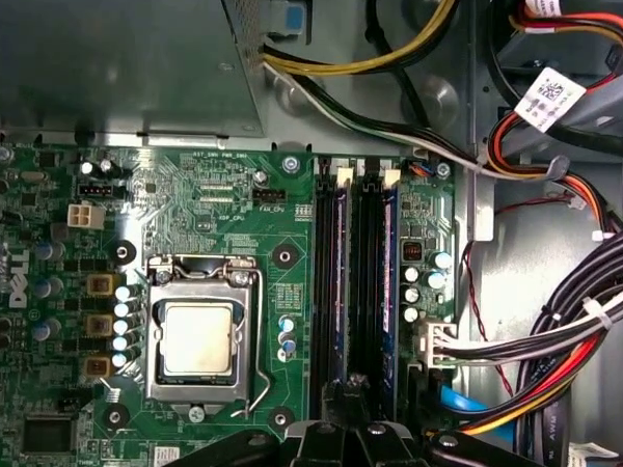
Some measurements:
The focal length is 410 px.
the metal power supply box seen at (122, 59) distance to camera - 0.13 meters.
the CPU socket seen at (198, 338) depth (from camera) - 0.18 meters.
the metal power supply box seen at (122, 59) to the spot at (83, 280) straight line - 0.11 meters.
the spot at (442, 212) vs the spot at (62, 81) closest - The spot at (62, 81).
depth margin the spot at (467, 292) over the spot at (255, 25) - 0.05 meters.
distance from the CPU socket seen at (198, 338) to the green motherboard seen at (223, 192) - 0.07 meters.
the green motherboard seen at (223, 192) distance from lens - 0.19 meters.
